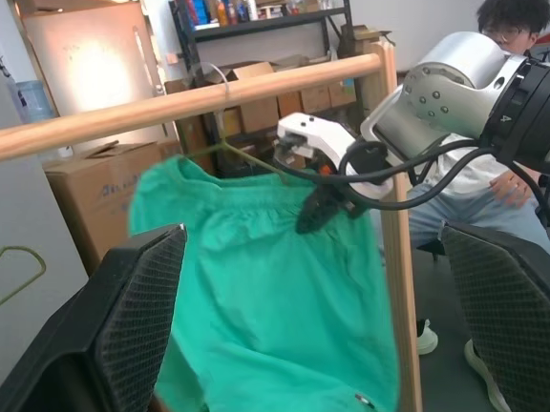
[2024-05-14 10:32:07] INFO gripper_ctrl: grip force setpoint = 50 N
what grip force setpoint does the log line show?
50 N
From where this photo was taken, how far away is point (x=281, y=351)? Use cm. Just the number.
39.5
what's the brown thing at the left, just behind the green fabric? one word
box
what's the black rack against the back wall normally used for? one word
storage
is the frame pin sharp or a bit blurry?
a bit blurry
